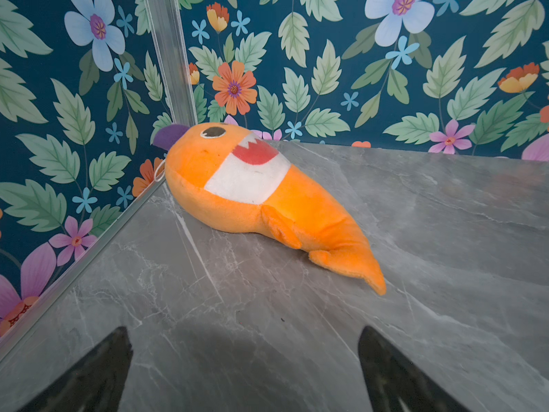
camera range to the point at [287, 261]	23.2 cm
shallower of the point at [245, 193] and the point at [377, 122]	The point at [245, 193]
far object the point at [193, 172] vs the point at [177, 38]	The point at [177, 38]
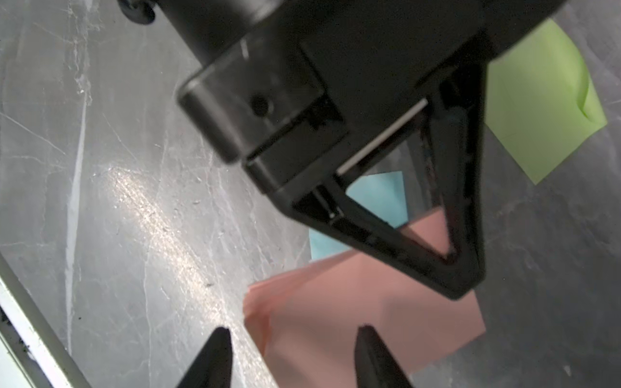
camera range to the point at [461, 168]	9.8 cm
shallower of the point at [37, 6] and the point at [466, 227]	The point at [466, 227]
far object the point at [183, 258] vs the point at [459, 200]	The point at [183, 258]
